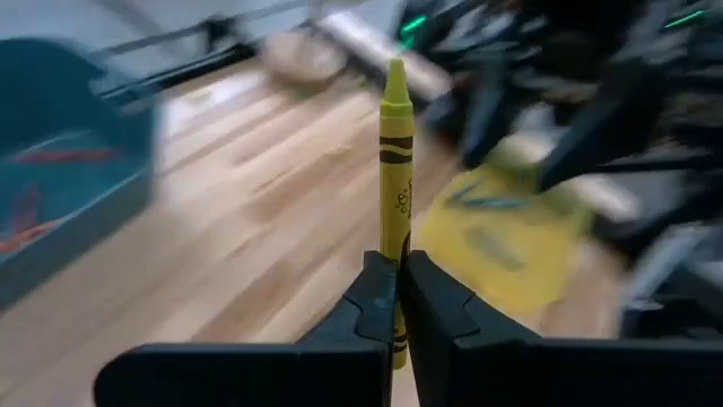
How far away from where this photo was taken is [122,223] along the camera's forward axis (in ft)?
1.31

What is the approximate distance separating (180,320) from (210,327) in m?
0.03

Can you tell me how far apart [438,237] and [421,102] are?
315 millimetres

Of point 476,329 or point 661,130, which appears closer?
point 476,329

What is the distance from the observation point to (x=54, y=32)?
1834 millimetres

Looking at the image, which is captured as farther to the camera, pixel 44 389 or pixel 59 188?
pixel 59 188

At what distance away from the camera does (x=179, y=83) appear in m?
0.57

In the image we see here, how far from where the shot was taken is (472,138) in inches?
8.51

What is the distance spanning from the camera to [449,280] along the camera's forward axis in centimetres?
8.4

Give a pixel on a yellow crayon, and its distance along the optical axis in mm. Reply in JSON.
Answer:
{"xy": [394, 170], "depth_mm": 91}

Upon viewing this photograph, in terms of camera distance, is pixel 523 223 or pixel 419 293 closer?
pixel 419 293

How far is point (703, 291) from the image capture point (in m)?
0.59

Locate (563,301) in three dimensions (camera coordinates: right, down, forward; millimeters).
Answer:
(284, 135, 518)

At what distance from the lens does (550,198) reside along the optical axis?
635 millimetres

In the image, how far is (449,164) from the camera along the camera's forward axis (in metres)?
0.64

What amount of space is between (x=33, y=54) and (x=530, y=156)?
2.208 ft

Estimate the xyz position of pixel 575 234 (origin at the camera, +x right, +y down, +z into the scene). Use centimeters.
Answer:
(34.2, 4.5, 58.8)

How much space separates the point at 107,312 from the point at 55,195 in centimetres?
15.7
